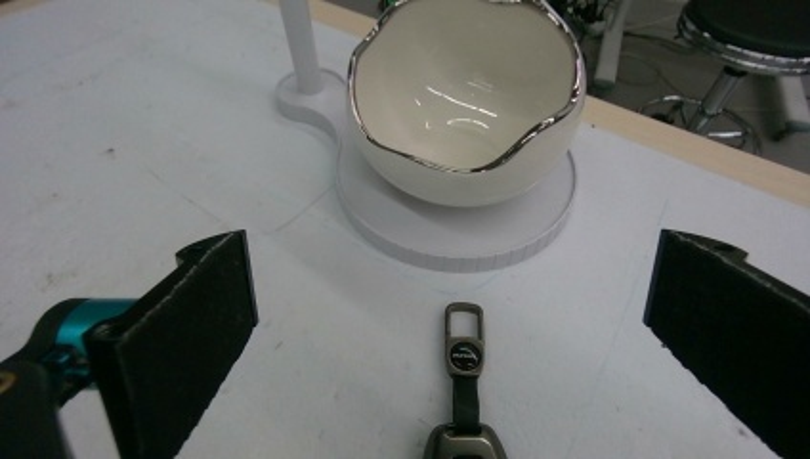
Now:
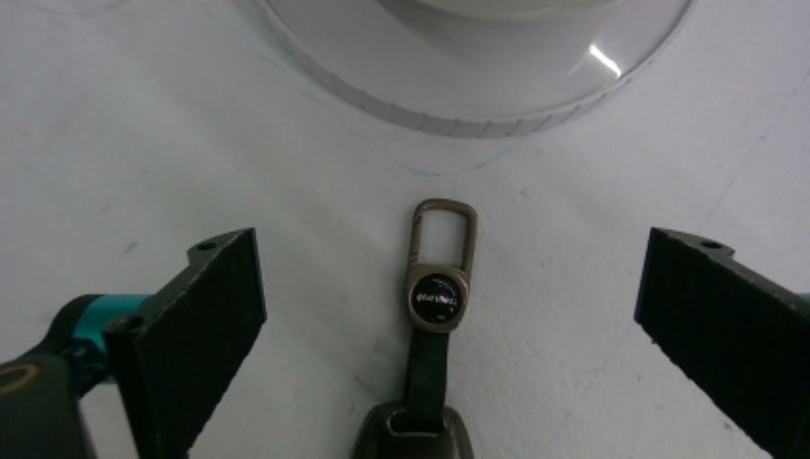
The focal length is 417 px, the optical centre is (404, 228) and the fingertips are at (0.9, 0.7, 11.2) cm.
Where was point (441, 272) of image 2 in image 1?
[467, 340]
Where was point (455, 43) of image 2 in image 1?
[452, 223]
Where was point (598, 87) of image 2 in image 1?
[534, 236]
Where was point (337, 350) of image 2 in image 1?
[405, 402]
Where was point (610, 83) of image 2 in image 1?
[540, 234]
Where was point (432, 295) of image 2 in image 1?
[462, 353]
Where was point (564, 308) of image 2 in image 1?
[551, 364]
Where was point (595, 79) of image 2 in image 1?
[531, 233]
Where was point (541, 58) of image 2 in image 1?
[499, 226]
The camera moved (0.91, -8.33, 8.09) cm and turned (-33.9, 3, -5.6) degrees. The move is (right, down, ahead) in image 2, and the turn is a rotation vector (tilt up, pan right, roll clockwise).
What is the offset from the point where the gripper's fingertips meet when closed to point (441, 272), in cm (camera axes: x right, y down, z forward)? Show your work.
Match in image 1: (467, 340)
Lens distortion: small
Corrected for the turn = (467, 340) rotated by (33.9, -3, 5.6) degrees = (446, 91)
Shift in y = 91 − 272 = -181 px
Pixels from centre = 91 − 228 = -137 px
Depth = (focal length × move down − pixels from centre × move ahead) ÷ shift = (417 × (-8.33) − (-137) × 8.09) ÷ (-181) = (-3473.61 − (-1108.33)) ÷ (-181) = -2365.28 ÷ (-181) = 13.1 cm
Right of the camera = (x − centre x) × depth ÷ focal length = (441 − 404) × 13.1 ÷ 417 = 1.2 cm
Down from the camera = (y − centre y) × depth ÷ focal length = (272 − 228) × 13.1 ÷ 417 = 1.4 cm
From the fingertips = (right, down, depth) − fingertips = (1.2, 1.4, 13.1) − (0.9, 0.7, 11.2) = (0.3, 0.7, 1.9) cm
Would the fingertips close on that exact spot? maybe
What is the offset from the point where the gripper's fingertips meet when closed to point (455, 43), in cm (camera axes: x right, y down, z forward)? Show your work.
Match in image 1: (452, 223)
Lens distortion: small
Corrected for the turn = (452, 223) rotated by (33.9, -3, 5.6) degrees = (451, -53)
Shift in y = -53 − 43 = -96 px
Pixels from centre = -53 − 228 = -281 px
Depth = (focal length × move down − pixels from centre × move ahead) ÷ shift = (417 × (-8.33) − (-281) × 8.09) ÷ (-96) = (-3473.61 − (-2273.29)) ÷ (-96) = -1200.32 ÷ (-96) = 12.5 cm
Right of the camera = (x − centre x) × depth ÷ focal length = (455 − 404) × 12.5 ÷ 417 = 1.5 cm
Down from the camera = (y − centre y) × depth ÷ focal length = (43 − 228) × 12.5 ÷ 417 = -5.5 cm
From the fingertips = (right, down, depth) − fingertips = (1.5, -5.5, 12.5) − (0.9, 0.7, 11.2) = (0.6, -6.2, 1.3) cm
Would the fingertips close on that exact spot? no
